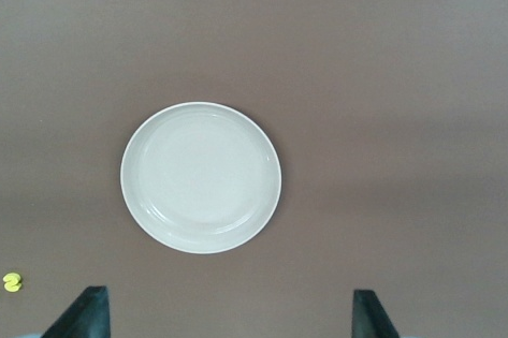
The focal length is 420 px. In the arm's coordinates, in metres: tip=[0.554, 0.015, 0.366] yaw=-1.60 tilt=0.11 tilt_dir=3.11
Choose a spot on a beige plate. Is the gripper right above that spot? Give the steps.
Beige plate: at (202, 177)
Where the gripper would land: (250, 130)
Error right in the picture ≈ -0.063 m
Error up in the picture ≈ -0.063 m
Picture right, in the arm's axes = (cos(yaw), sin(yaw)) = (cos(-1.60), sin(-1.60)) = (-0.029, -1.000)
Picture up, in the arm's axes = (-sin(yaw), cos(yaw)) = (1.000, -0.029)
Move = error right × picture right + error up × picture up = -0.063 × (-0.029, -1.000) + (-0.063) × (1.000, -0.029) = (-0.061, 0.065) m
New position = tip + move = (0.554, 0.015) + (-0.061, 0.065) = (0.493, 0.080) m
Distance to move = √((-0.061)² + 0.065²) = 0.089 m
Lined up (within 0.02 m)? 0.089 ≥ 0.02, so no
